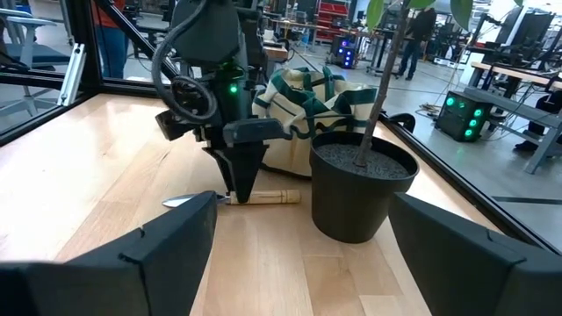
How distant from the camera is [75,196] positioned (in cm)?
33.2

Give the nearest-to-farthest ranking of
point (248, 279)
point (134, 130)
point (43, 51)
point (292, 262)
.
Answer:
point (248, 279), point (292, 262), point (134, 130), point (43, 51)

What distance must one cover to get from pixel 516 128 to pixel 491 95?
1.815 feet

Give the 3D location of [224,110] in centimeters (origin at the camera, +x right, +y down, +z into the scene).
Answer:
(-6.2, -5.2, 32.0)

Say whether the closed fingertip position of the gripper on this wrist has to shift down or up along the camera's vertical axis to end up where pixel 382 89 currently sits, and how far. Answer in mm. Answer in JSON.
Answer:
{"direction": "up", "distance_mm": 85}

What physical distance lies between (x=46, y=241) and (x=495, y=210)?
0.538m

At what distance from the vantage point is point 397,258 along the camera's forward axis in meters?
0.311

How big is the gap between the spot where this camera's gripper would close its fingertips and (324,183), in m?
0.197

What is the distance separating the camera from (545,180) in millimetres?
2444

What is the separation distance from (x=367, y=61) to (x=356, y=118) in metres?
5.072

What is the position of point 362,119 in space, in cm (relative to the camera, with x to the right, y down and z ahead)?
(10.7, -4.8, 37.2)

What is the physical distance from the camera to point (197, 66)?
10.38 inches

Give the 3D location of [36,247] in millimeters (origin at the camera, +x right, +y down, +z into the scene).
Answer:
(-226, 84, 262)

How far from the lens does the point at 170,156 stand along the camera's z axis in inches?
17.48

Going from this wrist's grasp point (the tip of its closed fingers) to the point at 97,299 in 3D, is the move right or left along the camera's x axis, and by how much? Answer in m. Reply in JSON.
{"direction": "left", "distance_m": 0.040}

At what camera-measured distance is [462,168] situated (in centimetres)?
243.0

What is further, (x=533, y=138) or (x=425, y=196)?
(x=533, y=138)

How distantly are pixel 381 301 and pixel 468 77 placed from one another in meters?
4.019

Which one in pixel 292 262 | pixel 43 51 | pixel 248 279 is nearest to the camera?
pixel 248 279

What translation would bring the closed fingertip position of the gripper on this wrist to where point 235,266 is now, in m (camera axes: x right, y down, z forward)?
(-0.053, 0.087, 0.164)

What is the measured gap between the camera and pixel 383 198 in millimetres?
284

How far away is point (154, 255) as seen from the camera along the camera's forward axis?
62 mm

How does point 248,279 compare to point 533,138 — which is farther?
point 533,138

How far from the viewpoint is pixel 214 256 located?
281 mm

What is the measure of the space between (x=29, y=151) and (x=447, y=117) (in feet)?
11.887

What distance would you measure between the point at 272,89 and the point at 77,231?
292 millimetres

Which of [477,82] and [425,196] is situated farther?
[477,82]
